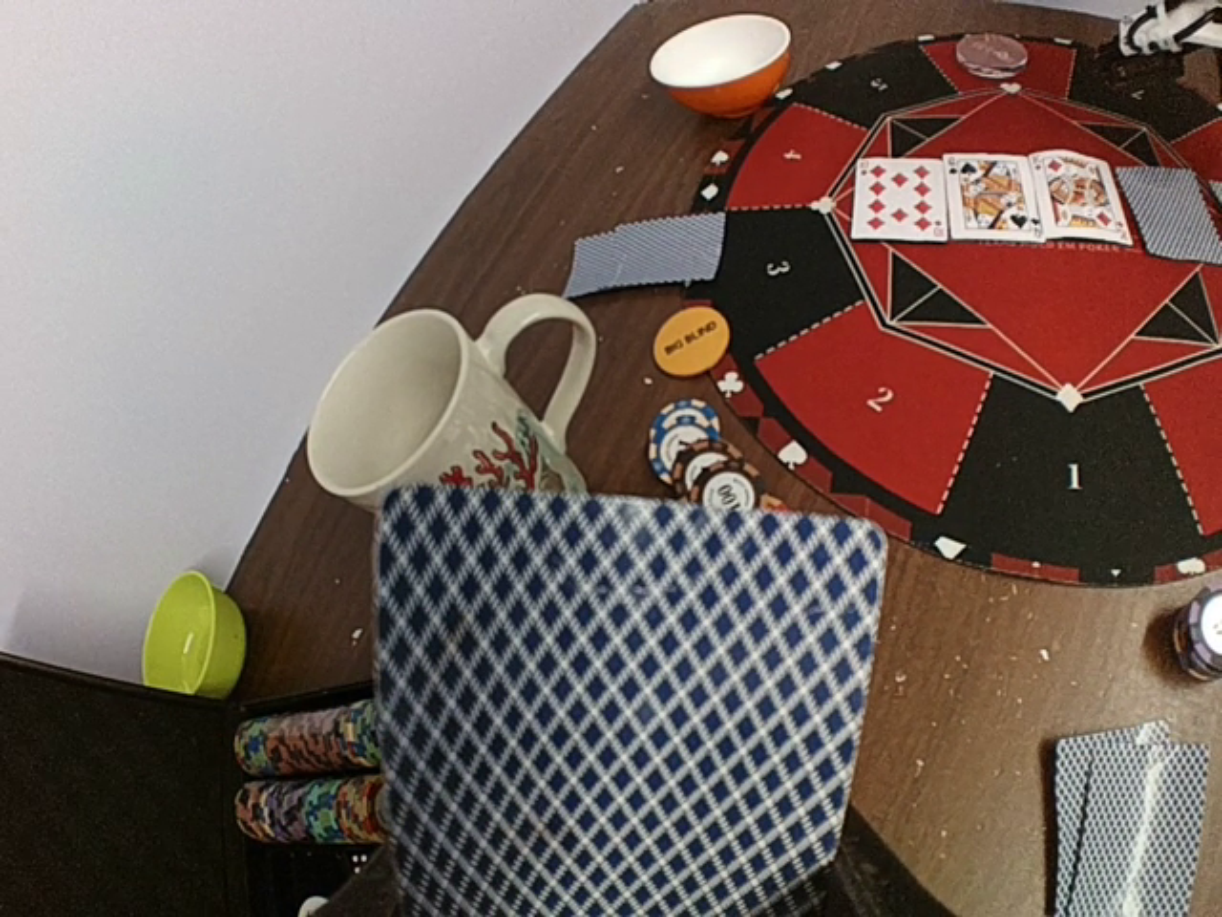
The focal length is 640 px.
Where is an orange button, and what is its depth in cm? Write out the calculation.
Position in the image: (692, 341)
Edge pixels: (663, 371), (719, 314)
Apparent span = sqrt((719 - 663)**2 + (371 - 314)**2) = 80 px
True span ~ 4.9 cm
Distance from the camera = focal length * true span / apparent span = 640 * 4.9 / 80 = 39.2 cm
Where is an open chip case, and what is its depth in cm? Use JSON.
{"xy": [306, 774], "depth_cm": 32.5}
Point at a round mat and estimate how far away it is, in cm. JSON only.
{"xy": [898, 411], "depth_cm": 31.5}
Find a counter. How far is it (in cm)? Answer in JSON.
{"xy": [993, 650], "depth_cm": 25.1}
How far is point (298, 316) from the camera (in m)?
0.476
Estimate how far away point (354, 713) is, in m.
0.312
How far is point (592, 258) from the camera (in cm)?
44.9
